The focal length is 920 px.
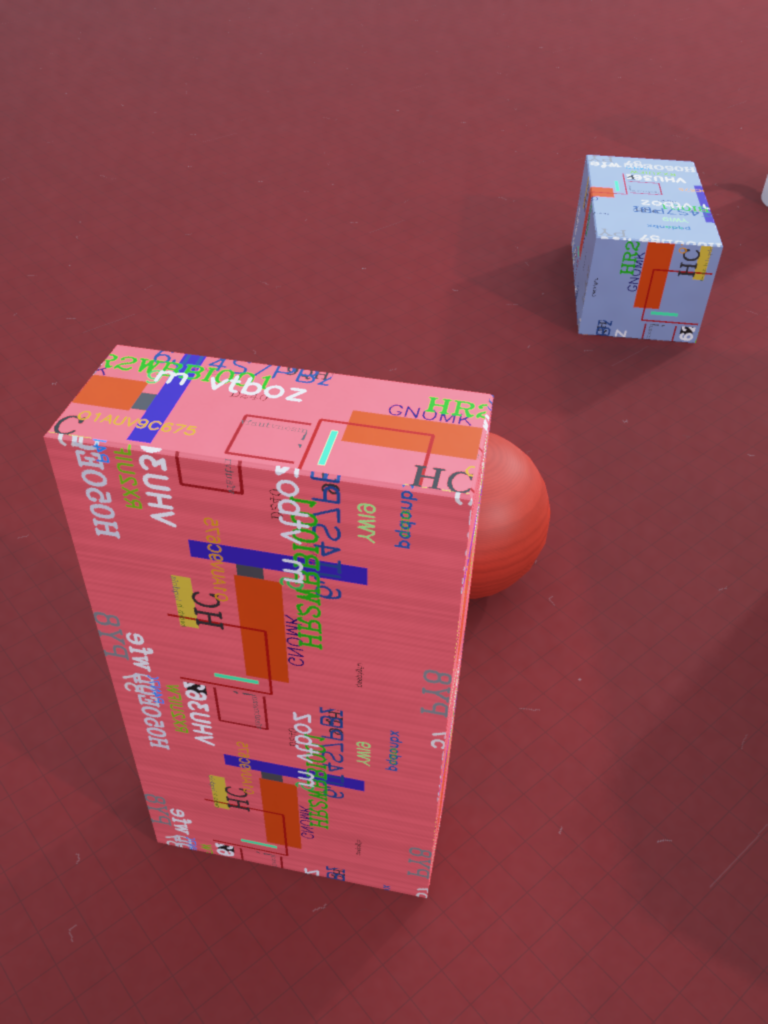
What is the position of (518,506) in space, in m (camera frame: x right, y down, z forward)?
(0.052, -0.002, 0.352)

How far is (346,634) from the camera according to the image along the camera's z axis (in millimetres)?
215

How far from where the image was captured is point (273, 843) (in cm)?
28.9

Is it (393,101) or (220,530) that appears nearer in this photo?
(220,530)

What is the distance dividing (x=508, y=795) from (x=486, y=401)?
17.2 cm

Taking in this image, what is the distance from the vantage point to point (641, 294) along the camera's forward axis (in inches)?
20.95

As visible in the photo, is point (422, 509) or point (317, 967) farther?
point (317, 967)

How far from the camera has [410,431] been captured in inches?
7.69

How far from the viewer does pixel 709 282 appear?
522mm

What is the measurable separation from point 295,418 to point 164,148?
2.135 feet

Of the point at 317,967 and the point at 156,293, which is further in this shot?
the point at 156,293

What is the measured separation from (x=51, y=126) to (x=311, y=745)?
2.379 feet

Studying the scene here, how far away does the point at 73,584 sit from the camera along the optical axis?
0.392m

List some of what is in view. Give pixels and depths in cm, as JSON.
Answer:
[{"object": "box", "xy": [643, 249], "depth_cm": 51.4}]

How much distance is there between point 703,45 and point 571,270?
590mm

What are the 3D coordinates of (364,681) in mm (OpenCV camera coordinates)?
(-5, 42, 225)

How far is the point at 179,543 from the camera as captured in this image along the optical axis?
0.675 feet

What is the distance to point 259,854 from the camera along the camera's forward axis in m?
0.296
